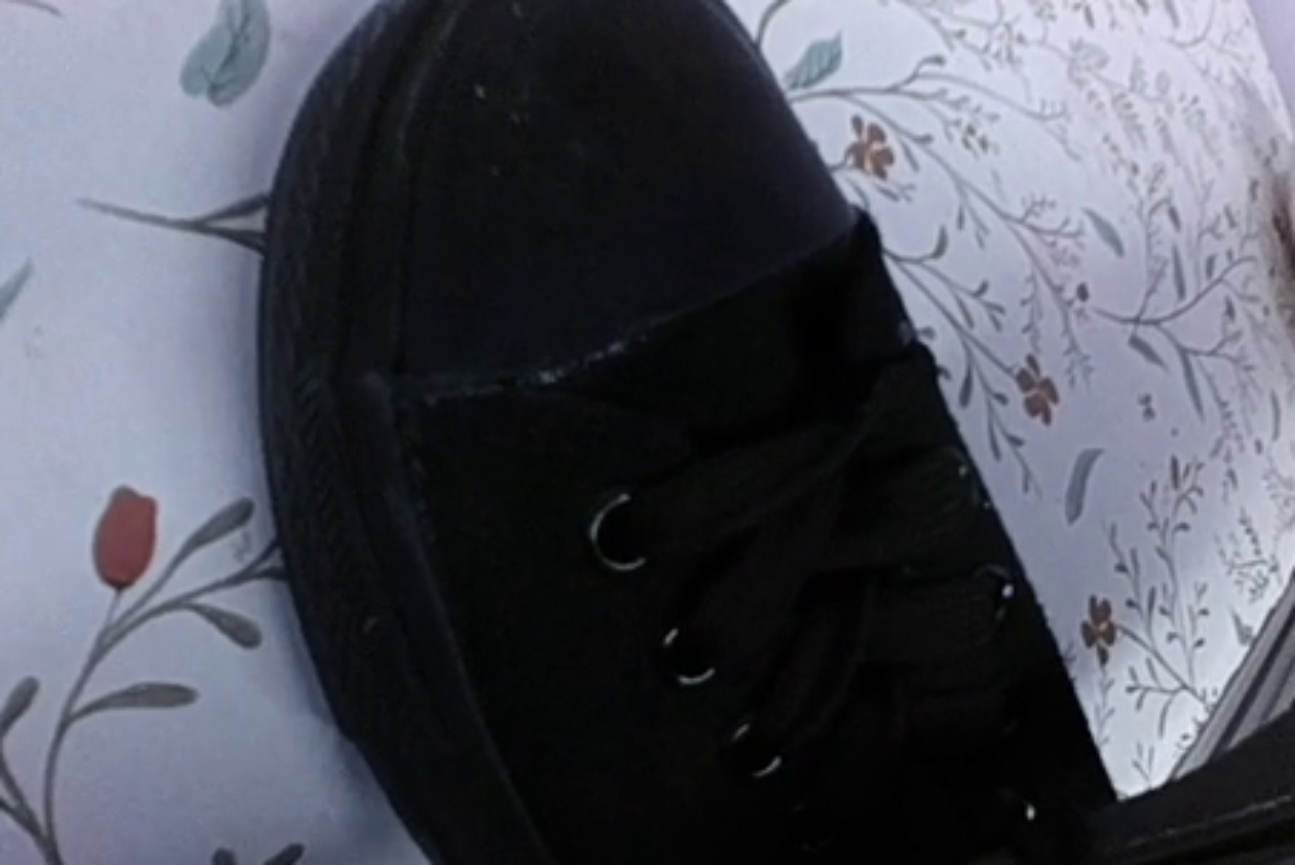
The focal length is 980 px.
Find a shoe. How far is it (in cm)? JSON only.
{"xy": [681, 645], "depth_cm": 10.3}
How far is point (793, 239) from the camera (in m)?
0.109
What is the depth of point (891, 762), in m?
0.119
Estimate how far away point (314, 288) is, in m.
0.087
